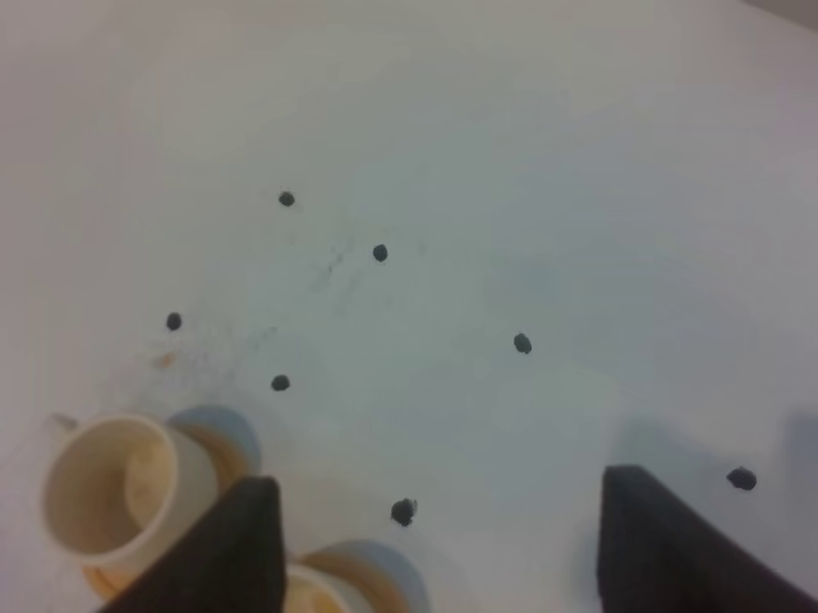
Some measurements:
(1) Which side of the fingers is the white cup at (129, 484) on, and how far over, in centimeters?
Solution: 11.1 cm left.
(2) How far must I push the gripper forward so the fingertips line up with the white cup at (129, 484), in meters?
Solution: That'd be 0.170 m.
